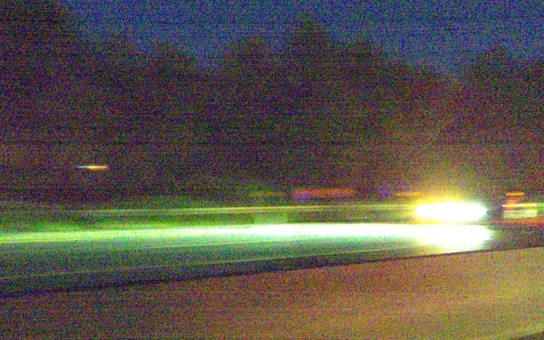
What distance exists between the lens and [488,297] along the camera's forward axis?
5.34m

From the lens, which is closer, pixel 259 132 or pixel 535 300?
pixel 535 300

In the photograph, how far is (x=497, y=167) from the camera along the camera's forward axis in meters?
45.3

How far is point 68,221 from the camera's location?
20.6 m

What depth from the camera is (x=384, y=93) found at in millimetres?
38909

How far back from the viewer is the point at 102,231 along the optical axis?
17.3 metres

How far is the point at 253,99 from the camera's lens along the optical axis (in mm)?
38181

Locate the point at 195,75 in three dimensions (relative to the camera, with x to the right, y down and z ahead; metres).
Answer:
(-5.31, -6.26, 34.89)

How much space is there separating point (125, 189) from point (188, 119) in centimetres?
845

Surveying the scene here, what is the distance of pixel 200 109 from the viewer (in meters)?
33.9

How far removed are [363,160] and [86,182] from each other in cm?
2178

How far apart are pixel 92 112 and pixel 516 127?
40856 mm

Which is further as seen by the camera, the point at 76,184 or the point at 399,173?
the point at 399,173

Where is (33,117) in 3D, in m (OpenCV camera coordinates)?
(-12.18, -2.57, 24.98)

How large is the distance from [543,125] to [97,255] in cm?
5415

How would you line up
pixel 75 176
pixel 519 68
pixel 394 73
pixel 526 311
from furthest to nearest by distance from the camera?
pixel 519 68
pixel 394 73
pixel 75 176
pixel 526 311

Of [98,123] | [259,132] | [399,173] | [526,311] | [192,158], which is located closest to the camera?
[526,311]

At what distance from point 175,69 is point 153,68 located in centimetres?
179

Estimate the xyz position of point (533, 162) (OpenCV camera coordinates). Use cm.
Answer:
(2303, -61, 4812)

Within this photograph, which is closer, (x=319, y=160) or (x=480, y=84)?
(x=319, y=160)

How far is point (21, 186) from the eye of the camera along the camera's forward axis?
23114 millimetres

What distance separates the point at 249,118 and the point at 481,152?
23.5 metres

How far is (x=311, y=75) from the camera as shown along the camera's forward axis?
40436 millimetres
